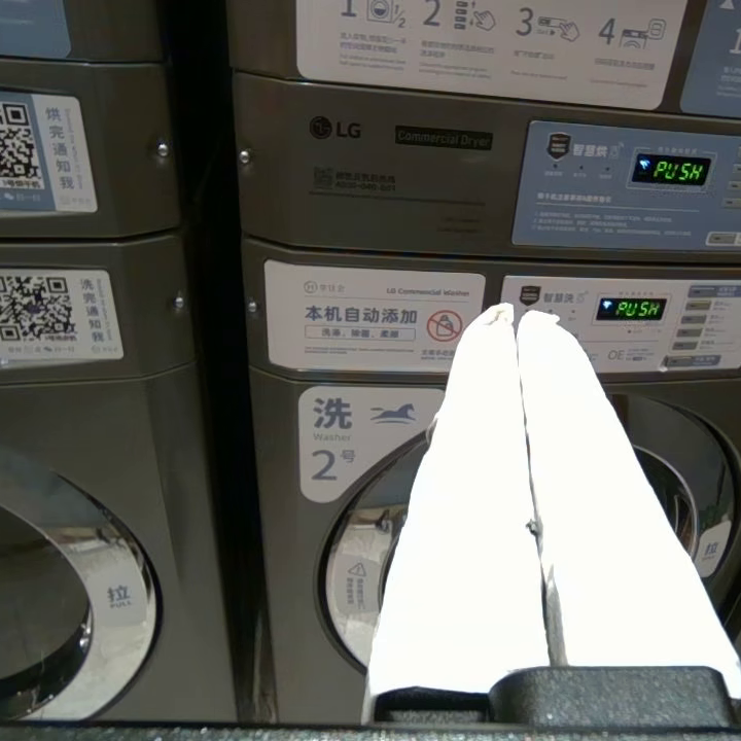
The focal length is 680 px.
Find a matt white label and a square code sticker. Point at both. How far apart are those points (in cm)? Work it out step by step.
Matt white label: at (541, 49), depth ≈ 50.0 cm
Square code sticker: at (47, 307), depth ≈ 56.2 cm
Gap in the image plane ≈ 44.6 cm
Depth gap = 56.2 - 50.0 = 6.2 cm
Total distance = sqrt(gap in the image plane^2 + depth gap^2) = sqrt(44.6^2 + 6.2^2) = 45.0 cm
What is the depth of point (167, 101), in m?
0.515
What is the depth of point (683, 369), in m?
0.704
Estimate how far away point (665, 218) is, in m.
0.596
